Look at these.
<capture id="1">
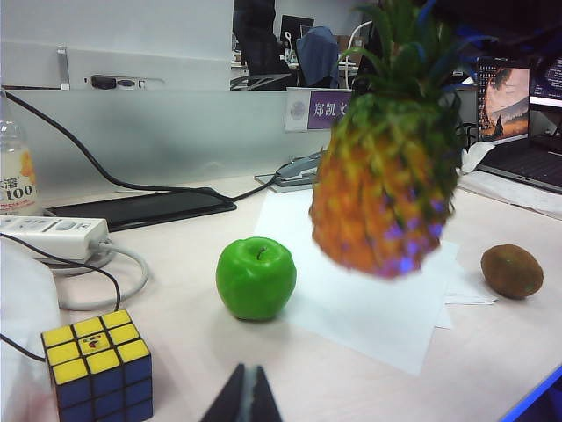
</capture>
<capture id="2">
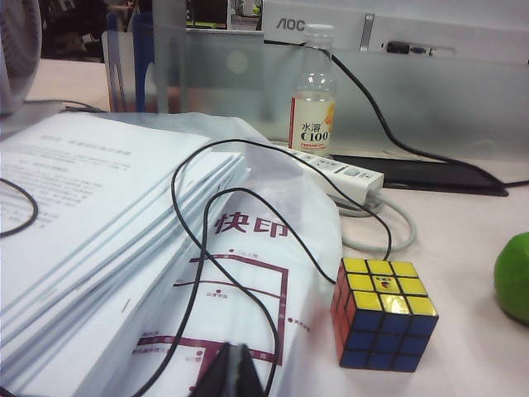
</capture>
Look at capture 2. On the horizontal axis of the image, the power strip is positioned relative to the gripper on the right.
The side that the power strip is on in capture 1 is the left.
